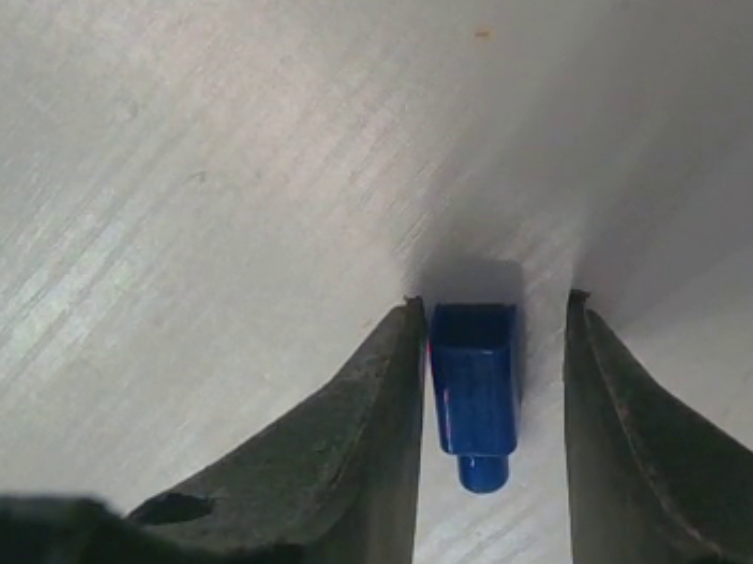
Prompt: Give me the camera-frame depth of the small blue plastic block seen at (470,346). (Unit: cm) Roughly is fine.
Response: 15 cm

